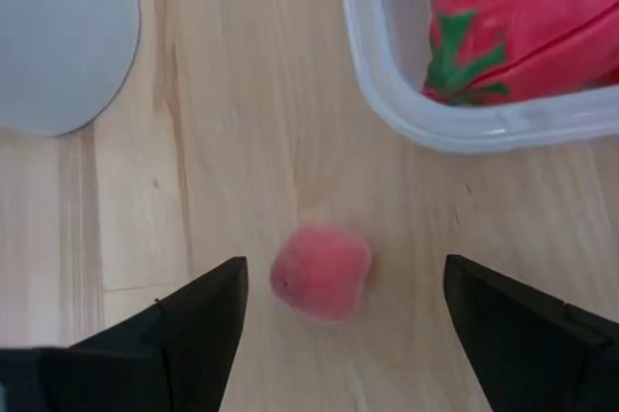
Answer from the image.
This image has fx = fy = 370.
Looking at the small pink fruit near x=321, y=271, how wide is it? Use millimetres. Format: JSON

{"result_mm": 28}

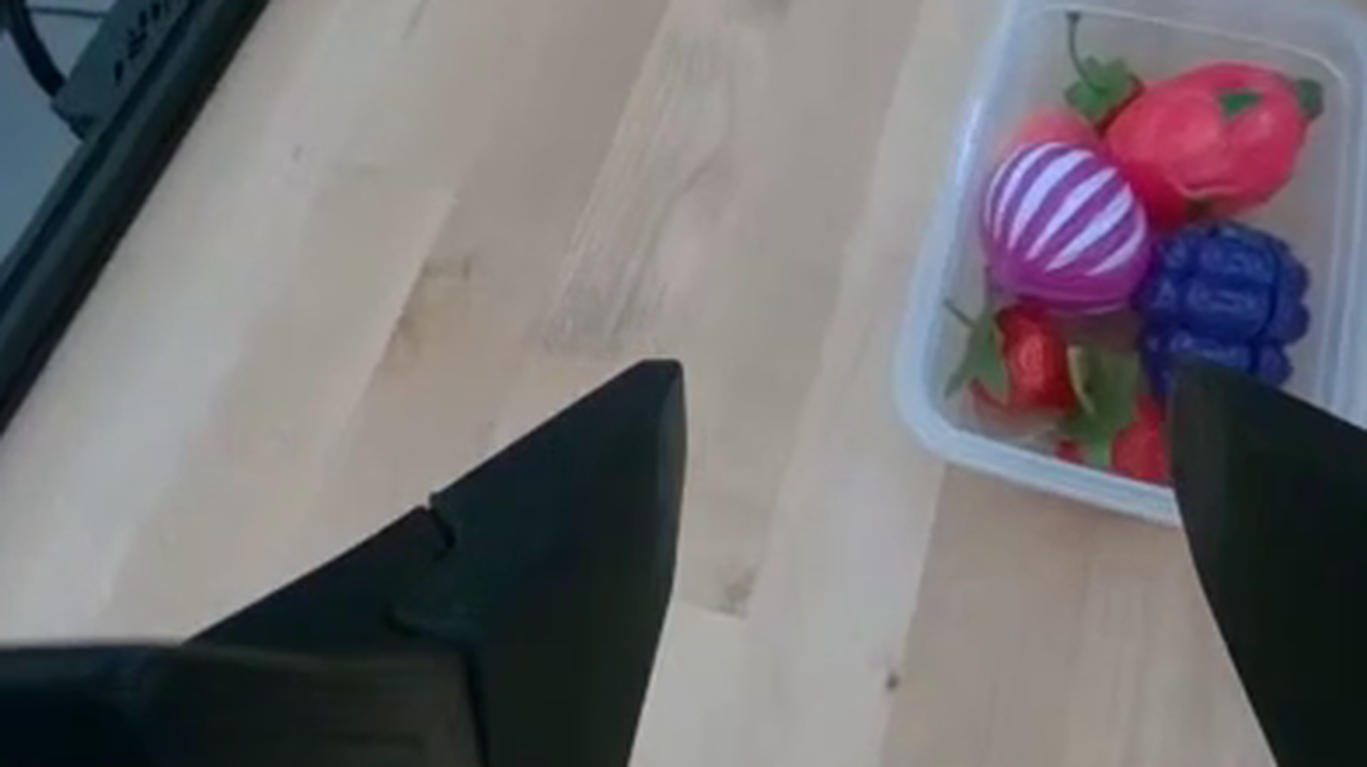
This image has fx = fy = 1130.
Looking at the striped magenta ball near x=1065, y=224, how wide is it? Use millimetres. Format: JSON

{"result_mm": 48}

